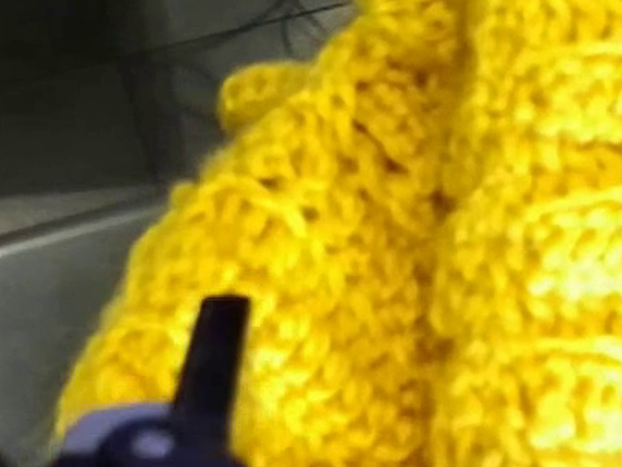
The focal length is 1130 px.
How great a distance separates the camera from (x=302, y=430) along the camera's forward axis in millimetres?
181

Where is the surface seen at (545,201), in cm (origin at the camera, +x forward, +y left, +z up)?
(16.9, -3.5, 0.5)

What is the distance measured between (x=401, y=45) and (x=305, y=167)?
0.089ft

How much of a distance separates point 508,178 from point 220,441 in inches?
2.73

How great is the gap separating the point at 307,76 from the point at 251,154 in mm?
21

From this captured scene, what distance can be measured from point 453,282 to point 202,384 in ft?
0.180

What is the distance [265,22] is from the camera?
111.5 centimetres

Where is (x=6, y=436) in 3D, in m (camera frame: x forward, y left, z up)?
(0.210, 0.056, -0.037)

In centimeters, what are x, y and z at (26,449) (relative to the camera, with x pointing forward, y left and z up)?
(21.1, 5.2, -4.0)

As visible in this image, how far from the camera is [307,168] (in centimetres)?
19.0

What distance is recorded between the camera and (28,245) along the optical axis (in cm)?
21.4

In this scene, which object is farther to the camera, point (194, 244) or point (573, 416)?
point (194, 244)

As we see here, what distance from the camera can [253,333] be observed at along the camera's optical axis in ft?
0.596

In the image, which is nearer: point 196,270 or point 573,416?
point 573,416

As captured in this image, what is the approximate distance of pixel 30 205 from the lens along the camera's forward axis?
1072 mm

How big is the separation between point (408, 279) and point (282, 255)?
0.85 inches

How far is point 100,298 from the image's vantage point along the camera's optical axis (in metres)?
0.215

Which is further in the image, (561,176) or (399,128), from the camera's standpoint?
(399,128)

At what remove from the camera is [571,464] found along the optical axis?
16.6 centimetres

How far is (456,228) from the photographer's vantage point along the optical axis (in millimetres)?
172

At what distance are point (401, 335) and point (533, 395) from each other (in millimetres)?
29
